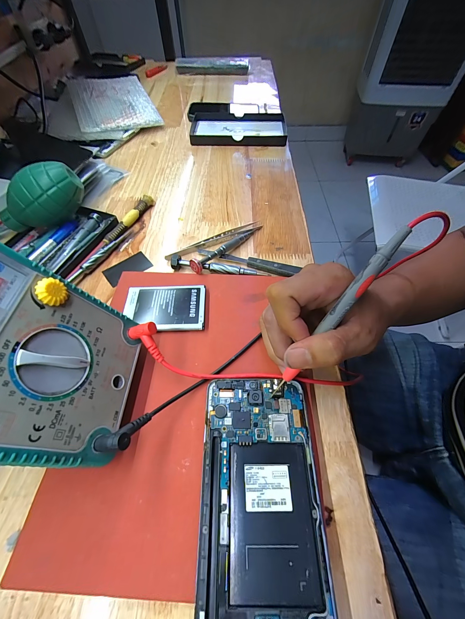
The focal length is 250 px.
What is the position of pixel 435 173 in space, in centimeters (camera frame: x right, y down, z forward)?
(158.4, -105.7, 193.1)

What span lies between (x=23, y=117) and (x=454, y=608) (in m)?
0.989

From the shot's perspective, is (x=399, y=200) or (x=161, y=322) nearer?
(x=161, y=322)

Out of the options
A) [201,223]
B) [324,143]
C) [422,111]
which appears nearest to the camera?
[201,223]

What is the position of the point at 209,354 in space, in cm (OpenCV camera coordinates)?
(-2.1, 4.1, 22.4)

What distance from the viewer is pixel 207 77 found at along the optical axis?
685mm

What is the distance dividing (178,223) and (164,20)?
97.0 cm

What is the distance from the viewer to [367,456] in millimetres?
448

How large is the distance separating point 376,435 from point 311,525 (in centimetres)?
29.9

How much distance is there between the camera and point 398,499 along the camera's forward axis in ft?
0.997

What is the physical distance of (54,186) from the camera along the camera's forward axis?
0.271 m

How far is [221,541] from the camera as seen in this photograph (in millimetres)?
150

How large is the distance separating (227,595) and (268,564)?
1.09 inches

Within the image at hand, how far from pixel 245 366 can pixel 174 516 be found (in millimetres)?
113

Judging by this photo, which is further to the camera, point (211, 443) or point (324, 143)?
point (324, 143)

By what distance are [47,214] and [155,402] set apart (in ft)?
0.822

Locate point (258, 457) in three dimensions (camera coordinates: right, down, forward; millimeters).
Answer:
(19, 107, 178)

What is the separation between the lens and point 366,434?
0.396 meters

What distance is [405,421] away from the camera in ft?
1.213

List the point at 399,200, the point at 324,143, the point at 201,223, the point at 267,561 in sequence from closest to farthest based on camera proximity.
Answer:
1. the point at 267,561
2. the point at 201,223
3. the point at 399,200
4. the point at 324,143

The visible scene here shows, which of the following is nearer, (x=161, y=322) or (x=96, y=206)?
(x=161, y=322)

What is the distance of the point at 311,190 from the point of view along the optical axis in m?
1.729

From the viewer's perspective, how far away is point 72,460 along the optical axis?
14.4 centimetres
